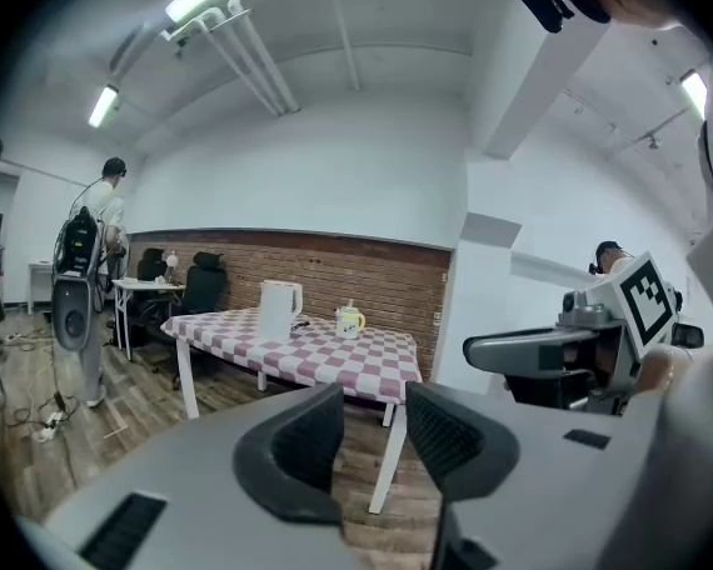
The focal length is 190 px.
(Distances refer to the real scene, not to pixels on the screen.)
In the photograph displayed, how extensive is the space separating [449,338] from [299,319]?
1.05m

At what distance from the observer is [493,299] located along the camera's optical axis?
3.629 ft

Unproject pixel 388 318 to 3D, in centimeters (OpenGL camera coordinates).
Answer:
(24.9, -26.1, -144.7)

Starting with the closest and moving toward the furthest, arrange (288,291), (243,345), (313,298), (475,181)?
(243,345), (288,291), (475,181), (313,298)

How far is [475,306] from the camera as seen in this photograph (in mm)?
1131

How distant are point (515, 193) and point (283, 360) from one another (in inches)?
64.84

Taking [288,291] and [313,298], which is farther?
[313,298]

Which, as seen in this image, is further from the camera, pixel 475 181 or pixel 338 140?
pixel 338 140

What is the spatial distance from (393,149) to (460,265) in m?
1.09

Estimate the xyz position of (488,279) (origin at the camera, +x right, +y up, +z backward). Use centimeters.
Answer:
(90.6, 4.7, -112.1)

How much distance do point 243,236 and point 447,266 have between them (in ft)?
6.32

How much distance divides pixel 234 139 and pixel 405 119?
75.10 inches

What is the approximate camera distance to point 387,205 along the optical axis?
135.2 centimetres

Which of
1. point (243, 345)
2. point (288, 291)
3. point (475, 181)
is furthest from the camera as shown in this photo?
point (475, 181)

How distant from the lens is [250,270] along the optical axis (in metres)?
1.73

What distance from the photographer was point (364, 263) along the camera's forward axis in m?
1.50

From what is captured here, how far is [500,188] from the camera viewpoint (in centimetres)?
98.8

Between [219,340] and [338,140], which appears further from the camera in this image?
[338,140]

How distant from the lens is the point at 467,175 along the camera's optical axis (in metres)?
1.05

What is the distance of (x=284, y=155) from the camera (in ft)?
5.11

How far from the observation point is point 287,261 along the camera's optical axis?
5.399 ft

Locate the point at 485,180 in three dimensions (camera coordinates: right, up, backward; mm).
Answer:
(850, 718, -1011)

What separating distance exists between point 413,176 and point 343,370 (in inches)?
56.25
